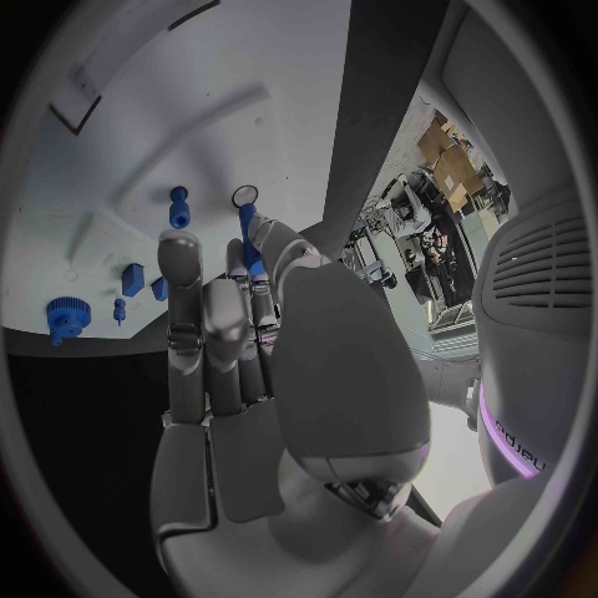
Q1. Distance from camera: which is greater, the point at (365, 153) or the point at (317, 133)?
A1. The point at (365, 153).

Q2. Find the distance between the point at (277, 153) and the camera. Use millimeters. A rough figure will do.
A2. Around 106 mm.

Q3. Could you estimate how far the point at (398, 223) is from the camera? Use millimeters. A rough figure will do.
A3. Around 2155 mm.

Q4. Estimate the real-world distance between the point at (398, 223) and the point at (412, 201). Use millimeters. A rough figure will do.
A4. Around 398 mm.

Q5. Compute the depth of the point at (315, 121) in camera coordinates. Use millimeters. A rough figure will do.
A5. Around 95 mm.

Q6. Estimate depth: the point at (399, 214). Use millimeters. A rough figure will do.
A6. Around 2380 mm.

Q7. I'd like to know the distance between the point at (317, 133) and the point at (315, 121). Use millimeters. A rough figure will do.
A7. Around 10 mm.

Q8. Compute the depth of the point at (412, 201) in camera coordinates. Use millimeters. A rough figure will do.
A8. Around 1787 mm.

